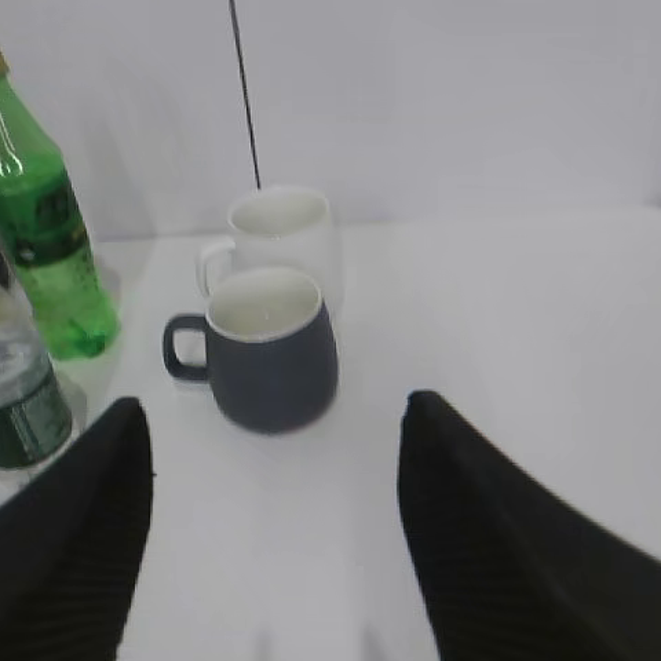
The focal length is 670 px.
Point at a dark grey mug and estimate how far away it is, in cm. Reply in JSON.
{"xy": [270, 371], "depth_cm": 40.4}
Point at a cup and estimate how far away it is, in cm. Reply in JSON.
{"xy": [276, 214], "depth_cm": 55.2}
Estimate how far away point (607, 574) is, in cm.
6.7
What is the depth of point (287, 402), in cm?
42.4
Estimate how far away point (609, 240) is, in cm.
57.5
